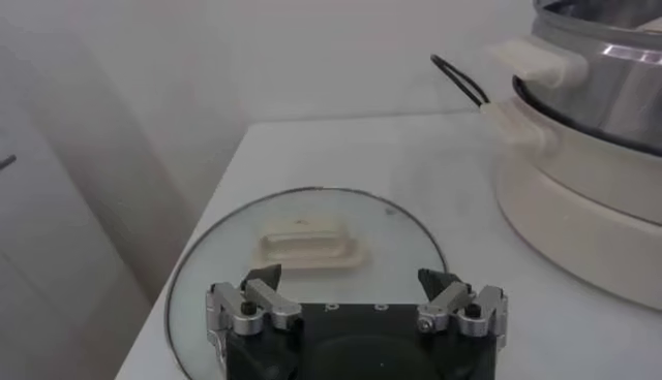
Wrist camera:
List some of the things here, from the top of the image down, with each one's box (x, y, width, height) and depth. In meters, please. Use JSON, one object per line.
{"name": "white electric pot", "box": [482, 98, 180, 212], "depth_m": 0.290}
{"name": "glass pot lid", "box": [164, 188, 282, 192], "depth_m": 0.331}

